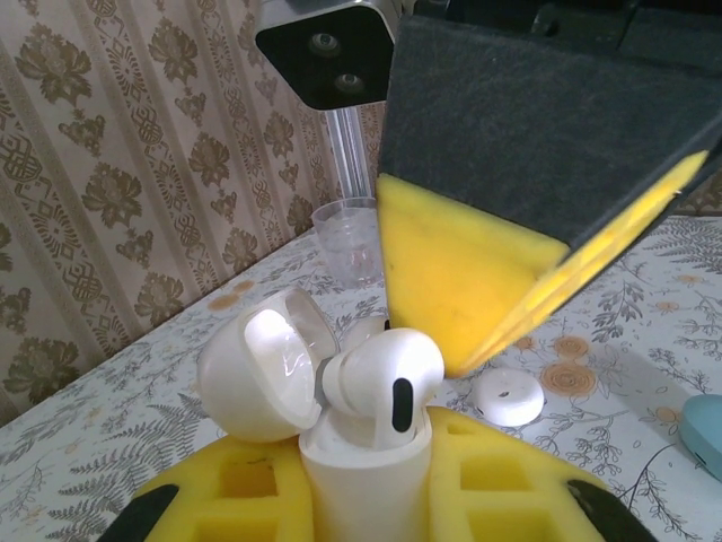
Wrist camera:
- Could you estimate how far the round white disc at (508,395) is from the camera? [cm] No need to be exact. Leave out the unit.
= 30
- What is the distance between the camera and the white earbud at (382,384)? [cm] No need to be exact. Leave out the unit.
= 6
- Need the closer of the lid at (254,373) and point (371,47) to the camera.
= lid at (254,373)
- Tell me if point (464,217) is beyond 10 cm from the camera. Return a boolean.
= false
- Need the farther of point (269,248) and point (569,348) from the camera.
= point (269,248)
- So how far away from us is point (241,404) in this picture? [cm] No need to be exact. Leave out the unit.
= 6
